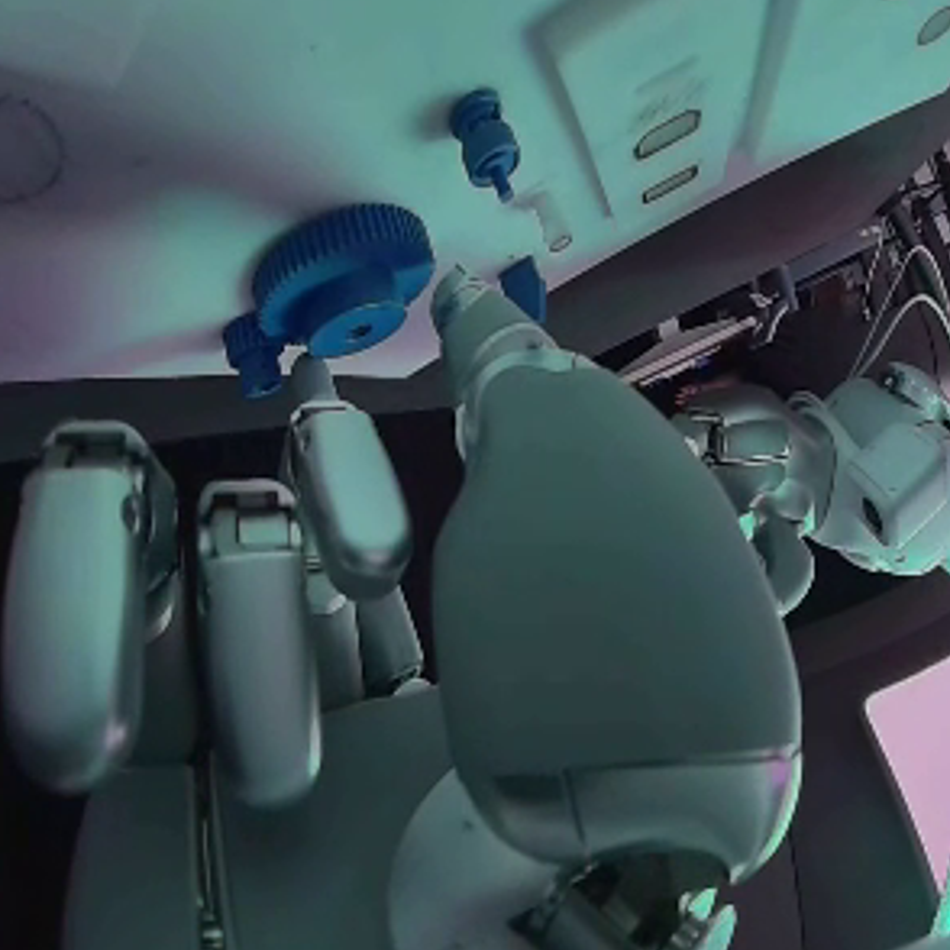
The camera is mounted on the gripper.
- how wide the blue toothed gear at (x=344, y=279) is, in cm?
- Roughly 5.3 centimeters.
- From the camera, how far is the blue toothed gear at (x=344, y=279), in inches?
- Roughly 4.8 inches.
